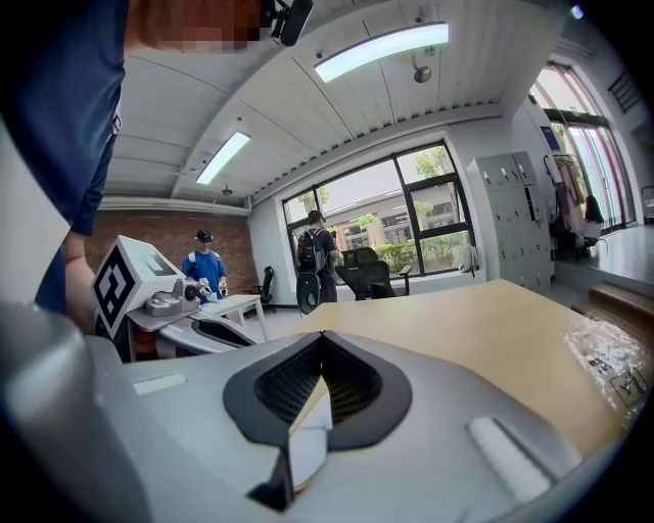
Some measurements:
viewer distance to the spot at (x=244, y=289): 3.38m
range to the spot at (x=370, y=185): 2.54m
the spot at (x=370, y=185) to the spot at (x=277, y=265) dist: 2.50m
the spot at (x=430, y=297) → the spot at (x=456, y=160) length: 2.40m
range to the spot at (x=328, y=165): 2.50m
